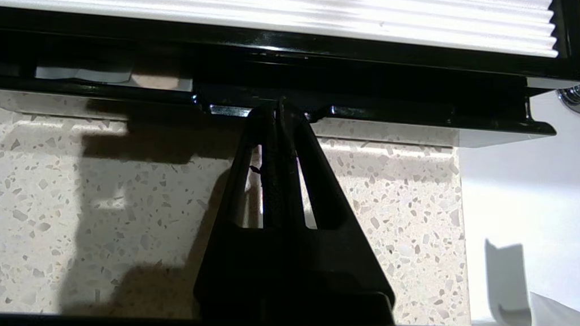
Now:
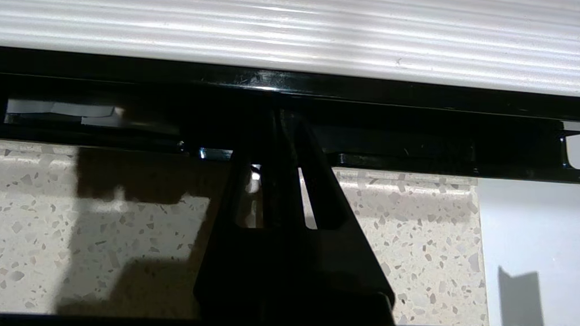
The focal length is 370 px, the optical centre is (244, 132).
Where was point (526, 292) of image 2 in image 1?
[510, 260]
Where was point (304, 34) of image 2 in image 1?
[301, 2]
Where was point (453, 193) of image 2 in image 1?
[436, 156]
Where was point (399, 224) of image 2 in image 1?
[387, 183]
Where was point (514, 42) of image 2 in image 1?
[483, 10]
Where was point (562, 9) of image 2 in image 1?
out of view
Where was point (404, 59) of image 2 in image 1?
[387, 23]
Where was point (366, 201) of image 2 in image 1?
[358, 162]
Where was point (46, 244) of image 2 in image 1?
[70, 199]
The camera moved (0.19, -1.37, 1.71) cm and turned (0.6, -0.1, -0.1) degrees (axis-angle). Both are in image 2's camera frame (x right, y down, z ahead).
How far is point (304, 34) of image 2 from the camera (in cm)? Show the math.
Match in image 1: (301, 2)
Lens distortion: small
Without the rotation = (301, 2) rotated by (-0.6, 0.1, 0.1) degrees = (302, 6)
Shift in y = 6 - 34 = -28 px
Pixels from centre = 6 - 132 = -126 px
Depth = (focal length × move down - pixels from centre × move ahead) / shift = (370 × (-1.37) - (-126) × 1.71) / (-28) = (-506.9 - (-215.46)) / (-28) = -291.44 / (-28) = 10.4 cm
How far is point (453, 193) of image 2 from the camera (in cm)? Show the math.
Match in image 1: (436, 156)
Lens distortion: small
Without the rotation = (436, 156) rotated by (-0.6, 0.1, 0.1) degrees = (437, 160)
Shift in y = 160 - 193 = -33 px
Pixels from centre = 160 - 132 = 28 px
Depth = (focal length × move down - pixels from centre × move ahead) / shift = (370 × (-1.37) - 28 × 1.71) / (-33) = (-506.9 - 47.88) / (-33) = -554.78 / (-33) = 16.8 cm
